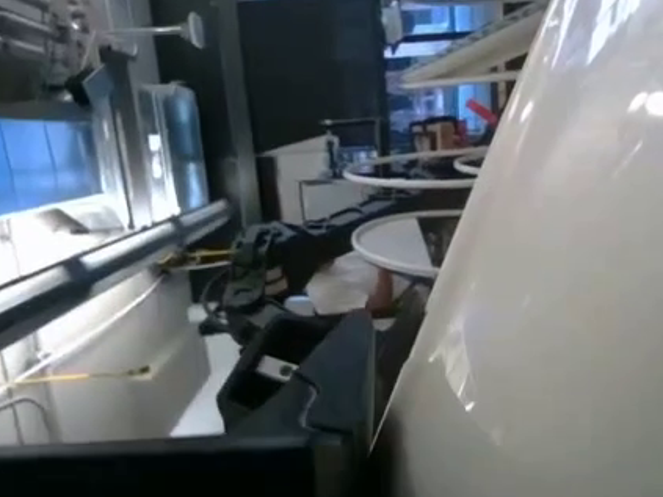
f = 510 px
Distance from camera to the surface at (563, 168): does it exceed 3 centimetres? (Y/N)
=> Y
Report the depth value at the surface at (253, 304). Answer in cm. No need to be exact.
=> 48 centimetres
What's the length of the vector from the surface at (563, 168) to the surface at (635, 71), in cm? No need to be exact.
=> 1 centimetre
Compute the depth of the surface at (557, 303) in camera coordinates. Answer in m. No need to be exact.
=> 0.05 metres
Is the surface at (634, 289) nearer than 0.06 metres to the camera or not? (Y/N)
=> Y
